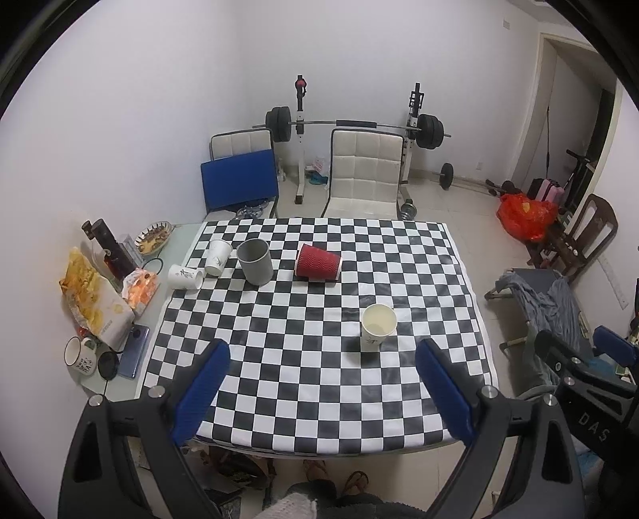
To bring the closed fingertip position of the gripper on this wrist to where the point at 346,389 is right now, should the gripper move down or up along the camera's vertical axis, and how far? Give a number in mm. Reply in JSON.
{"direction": "down", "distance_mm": 212}

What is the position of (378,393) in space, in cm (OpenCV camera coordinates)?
(12.2, 25.5, 46.5)

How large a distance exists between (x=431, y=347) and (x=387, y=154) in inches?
52.33

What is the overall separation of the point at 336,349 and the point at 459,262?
18.91 inches

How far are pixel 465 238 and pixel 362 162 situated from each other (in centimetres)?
119.7

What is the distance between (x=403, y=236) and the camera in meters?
0.766

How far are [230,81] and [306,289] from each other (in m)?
1.732

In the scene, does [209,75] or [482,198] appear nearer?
[209,75]

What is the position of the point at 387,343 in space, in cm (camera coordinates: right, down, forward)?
(15.4, 16.6, 53.8)

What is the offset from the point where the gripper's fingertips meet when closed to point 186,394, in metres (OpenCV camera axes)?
(-0.049, 0.010, -0.058)

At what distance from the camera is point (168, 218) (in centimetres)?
97.9

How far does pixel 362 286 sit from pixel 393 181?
0.912 metres

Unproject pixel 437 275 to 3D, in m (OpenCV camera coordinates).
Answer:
(0.338, 0.011, 0.663)

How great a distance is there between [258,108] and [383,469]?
9.288ft

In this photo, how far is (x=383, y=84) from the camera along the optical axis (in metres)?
1.721

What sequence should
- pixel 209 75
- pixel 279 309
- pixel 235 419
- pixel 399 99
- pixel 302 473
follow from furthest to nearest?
1. pixel 399 99
2. pixel 209 75
3. pixel 302 473
4. pixel 279 309
5. pixel 235 419

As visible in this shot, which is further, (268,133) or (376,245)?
(268,133)

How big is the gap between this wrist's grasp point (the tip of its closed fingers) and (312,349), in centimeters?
42.5

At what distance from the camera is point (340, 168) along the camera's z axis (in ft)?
4.268

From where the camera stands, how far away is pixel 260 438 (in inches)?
15.67

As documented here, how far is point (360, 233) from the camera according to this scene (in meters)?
0.774

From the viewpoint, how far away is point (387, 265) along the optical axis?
0.690 meters

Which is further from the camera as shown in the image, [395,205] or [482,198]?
[482,198]

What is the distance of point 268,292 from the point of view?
0.632 metres

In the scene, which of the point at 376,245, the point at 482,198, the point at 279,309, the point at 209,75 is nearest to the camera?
the point at 279,309

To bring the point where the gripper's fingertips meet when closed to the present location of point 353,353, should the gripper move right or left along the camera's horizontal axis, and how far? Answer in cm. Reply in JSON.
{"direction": "right", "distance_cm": 7.2}

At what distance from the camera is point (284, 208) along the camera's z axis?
6.812ft
